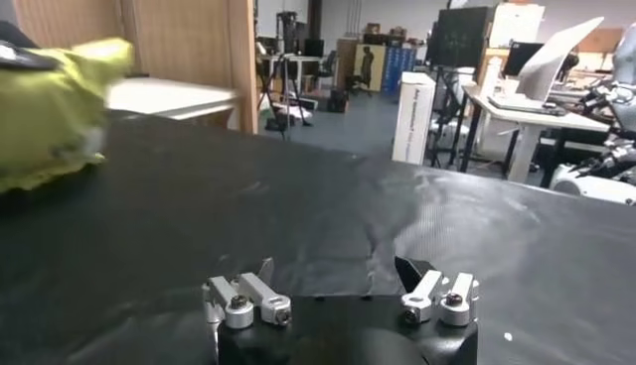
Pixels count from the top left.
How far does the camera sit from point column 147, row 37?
Depth: 161.0cm.
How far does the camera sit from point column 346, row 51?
Depth: 571.3cm.
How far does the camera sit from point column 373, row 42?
Depth: 571.7cm.
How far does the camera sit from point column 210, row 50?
Depth: 152.9cm.
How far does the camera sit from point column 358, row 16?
Depth: 577.7cm.
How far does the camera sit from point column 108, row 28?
Depth: 184.5cm.
